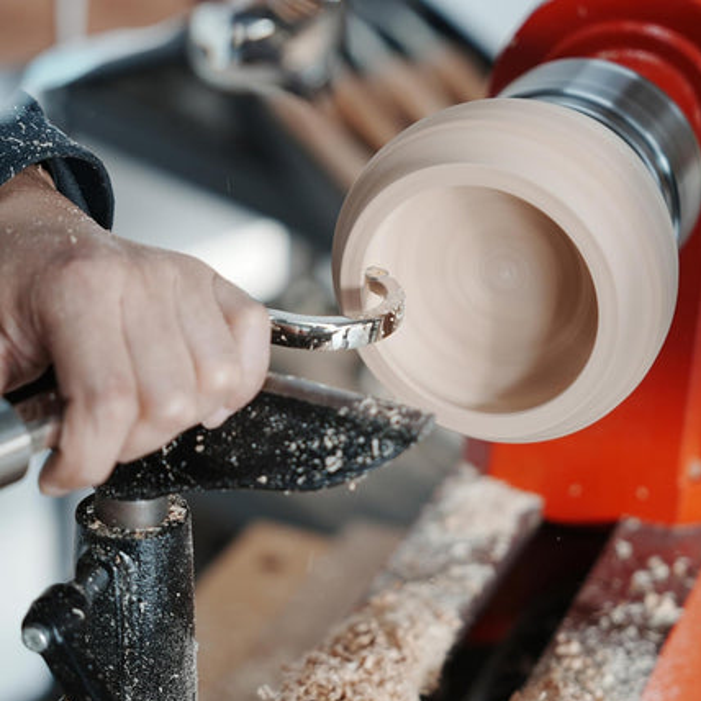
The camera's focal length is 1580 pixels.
more distant of the spot at pixel (564,554) / the tool rest post: the spot at pixel (564,554)
more distant of the spot at pixel (10,459) / the spot at pixel (588,402): the spot at pixel (588,402)
more distant of the spot at pixel (20,354) / the spinning wooden bowl: the spinning wooden bowl
